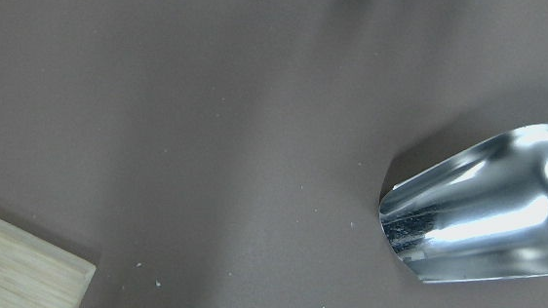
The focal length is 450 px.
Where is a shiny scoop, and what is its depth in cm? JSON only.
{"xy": [494, 205], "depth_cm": 29.9}
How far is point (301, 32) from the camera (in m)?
0.310
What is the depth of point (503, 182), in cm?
29.8
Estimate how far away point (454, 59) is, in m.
0.309
